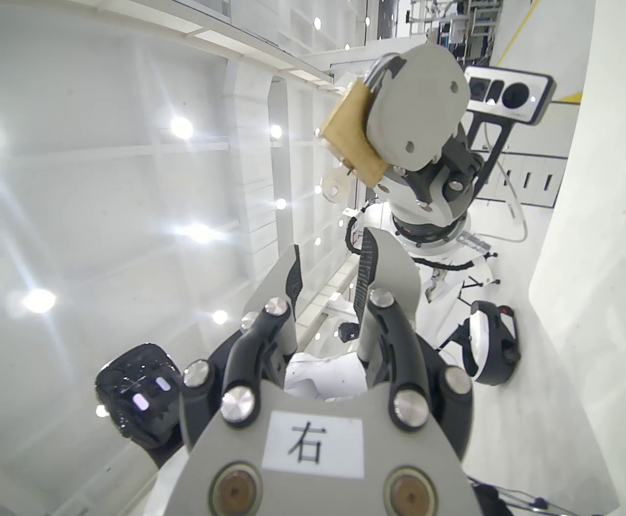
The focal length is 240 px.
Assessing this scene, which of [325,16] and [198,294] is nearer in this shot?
[198,294]

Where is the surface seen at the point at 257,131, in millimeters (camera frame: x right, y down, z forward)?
(-1102, -2137, 4361)

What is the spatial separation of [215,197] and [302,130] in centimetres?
248.5

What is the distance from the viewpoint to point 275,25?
398.0 cm

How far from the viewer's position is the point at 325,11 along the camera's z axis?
484.7 centimetres

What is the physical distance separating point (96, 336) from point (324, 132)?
4.416m

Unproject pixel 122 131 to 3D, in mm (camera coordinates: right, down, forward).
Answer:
(-2472, -1436, 2795)

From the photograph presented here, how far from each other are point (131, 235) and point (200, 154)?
1.656 m

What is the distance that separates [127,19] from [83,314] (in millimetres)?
3627

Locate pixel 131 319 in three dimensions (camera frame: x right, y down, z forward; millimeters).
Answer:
(-2840, 1143, 3420)

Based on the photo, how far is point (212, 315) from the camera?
190.39 inches

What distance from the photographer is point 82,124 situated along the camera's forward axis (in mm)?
2419

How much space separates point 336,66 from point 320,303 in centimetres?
562.0

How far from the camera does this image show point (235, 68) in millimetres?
3687

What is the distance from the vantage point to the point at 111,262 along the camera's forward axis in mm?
3060

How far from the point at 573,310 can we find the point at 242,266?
523.0cm

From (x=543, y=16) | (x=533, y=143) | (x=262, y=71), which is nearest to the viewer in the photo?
(x=533, y=143)

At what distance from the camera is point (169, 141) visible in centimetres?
335.3

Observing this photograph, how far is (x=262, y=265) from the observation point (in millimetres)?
5227

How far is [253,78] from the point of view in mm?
3967

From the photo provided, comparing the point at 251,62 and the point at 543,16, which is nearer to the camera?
the point at 543,16

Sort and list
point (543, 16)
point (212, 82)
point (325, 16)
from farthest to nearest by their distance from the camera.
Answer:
point (325, 16)
point (212, 82)
point (543, 16)

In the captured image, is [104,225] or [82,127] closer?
[82,127]
